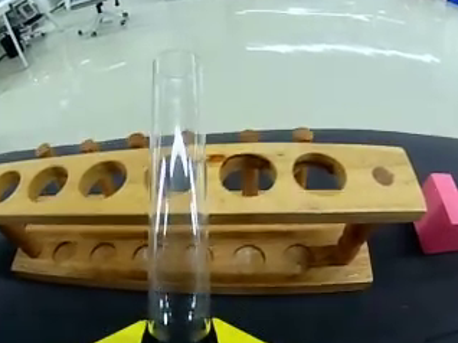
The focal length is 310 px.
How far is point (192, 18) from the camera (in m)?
2.543
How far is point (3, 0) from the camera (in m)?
2.757
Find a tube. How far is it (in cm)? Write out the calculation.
Position in the image: (179, 237)
Edges: (149, 295), (208, 295)
Span in the image = 208 - 149 = 59 px
Real span ≈ 1.9 cm
Distance from the camera = focal length · real span / span in the image = 310 · 1.9 / 59 = 10.0 cm
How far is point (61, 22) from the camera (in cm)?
329.6
